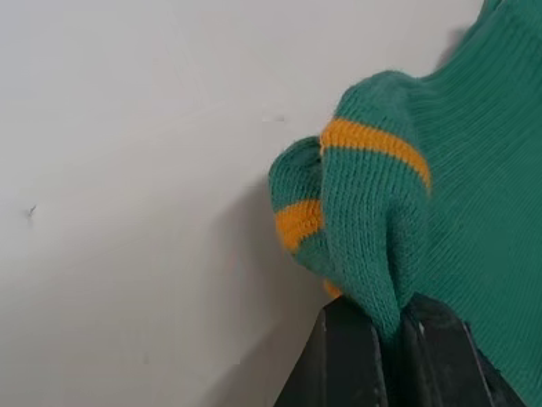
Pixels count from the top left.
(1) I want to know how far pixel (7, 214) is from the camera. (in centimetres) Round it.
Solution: Close to 10 centimetres.
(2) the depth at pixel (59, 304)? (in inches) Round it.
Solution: That's 4 inches.
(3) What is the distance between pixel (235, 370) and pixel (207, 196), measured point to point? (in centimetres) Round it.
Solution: roughly 4 centimetres
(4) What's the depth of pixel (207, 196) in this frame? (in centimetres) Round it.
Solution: 12 centimetres, roughly.
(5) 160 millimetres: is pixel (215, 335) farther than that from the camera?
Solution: no
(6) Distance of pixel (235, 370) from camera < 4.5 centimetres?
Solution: no
